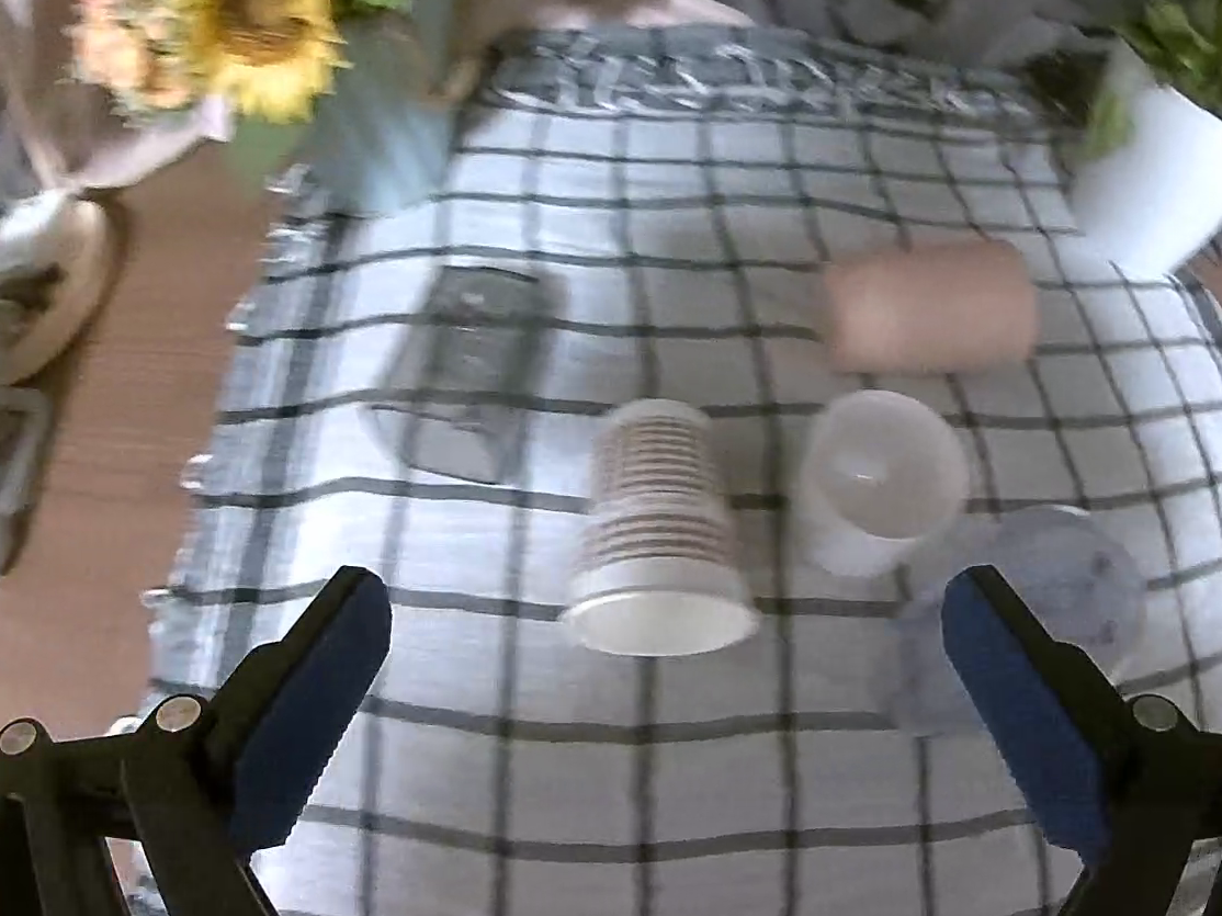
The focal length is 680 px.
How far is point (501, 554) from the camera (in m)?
0.303
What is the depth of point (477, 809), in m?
0.236
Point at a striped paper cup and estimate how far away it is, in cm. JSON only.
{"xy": [658, 526], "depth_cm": 24.7}
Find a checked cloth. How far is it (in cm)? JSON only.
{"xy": [674, 822], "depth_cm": 23.7}
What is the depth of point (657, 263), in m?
0.407
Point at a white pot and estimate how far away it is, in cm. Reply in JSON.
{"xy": [1177, 150], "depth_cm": 32.9}
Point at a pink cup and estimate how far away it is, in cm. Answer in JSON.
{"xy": [930, 308], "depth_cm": 32.3}
